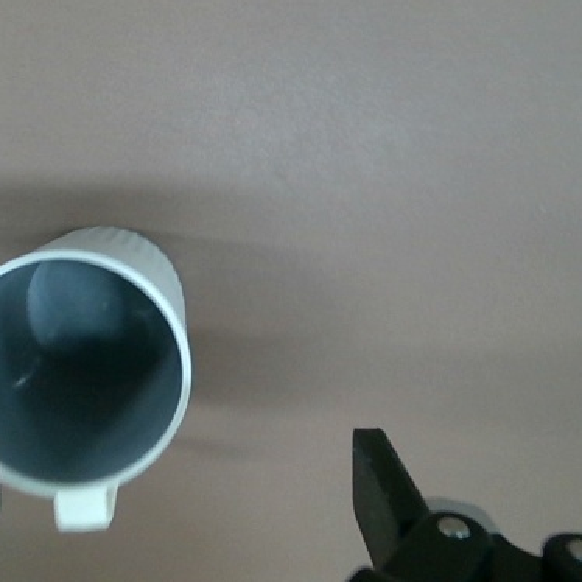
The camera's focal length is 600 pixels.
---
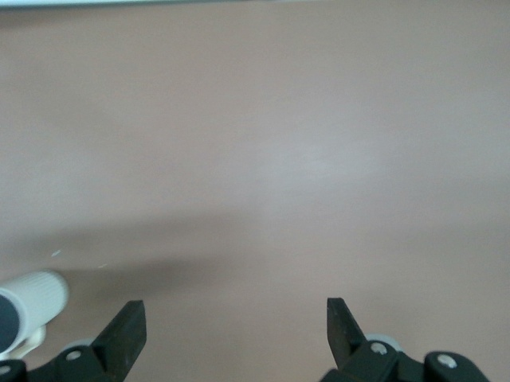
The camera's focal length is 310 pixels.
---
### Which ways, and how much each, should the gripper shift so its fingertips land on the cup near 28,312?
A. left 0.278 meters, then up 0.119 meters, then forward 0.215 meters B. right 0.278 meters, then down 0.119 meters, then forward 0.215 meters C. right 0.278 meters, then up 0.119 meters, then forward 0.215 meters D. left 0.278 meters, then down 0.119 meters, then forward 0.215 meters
D. left 0.278 meters, then down 0.119 meters, then forward 0.215 meters

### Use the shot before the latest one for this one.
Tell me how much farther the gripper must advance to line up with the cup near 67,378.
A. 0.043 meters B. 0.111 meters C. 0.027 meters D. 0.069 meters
B. 0.111 meters

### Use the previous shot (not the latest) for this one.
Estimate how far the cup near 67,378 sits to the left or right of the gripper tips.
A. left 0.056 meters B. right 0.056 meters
A. left 0.056 meters

